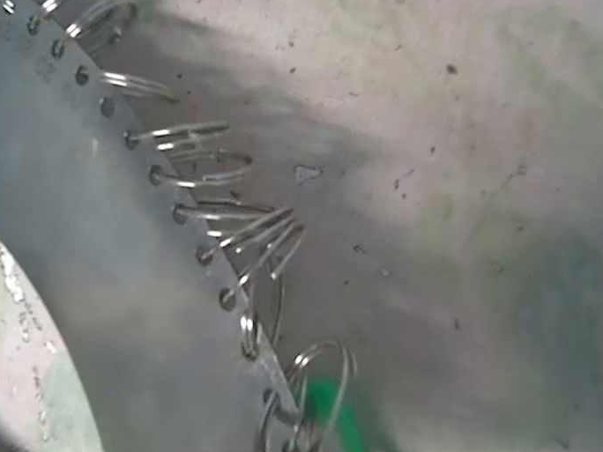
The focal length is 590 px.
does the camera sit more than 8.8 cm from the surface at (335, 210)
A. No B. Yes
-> B
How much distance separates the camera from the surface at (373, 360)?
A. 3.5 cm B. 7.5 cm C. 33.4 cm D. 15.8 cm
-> D
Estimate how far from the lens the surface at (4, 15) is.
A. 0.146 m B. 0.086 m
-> A
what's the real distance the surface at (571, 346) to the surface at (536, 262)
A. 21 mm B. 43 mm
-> A
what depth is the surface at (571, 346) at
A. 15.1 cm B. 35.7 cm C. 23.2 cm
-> A
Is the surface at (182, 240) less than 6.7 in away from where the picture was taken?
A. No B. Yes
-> B
